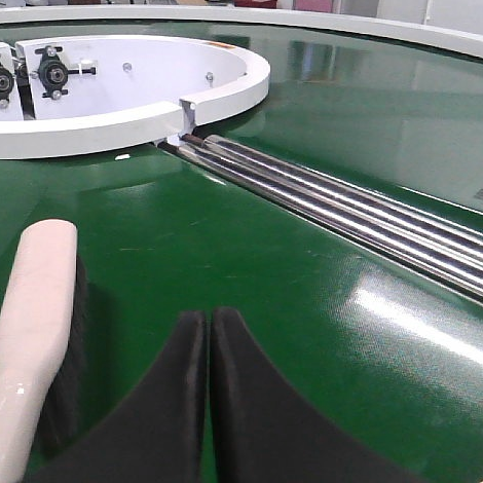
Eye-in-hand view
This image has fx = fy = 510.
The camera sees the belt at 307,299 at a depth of 369mm.
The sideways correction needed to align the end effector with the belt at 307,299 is 77mm to the right.
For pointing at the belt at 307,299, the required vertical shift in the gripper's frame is down.
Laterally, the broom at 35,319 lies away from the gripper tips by 87mm to the left.
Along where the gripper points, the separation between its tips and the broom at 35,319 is 130mm.
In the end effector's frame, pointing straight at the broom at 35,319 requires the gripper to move down.
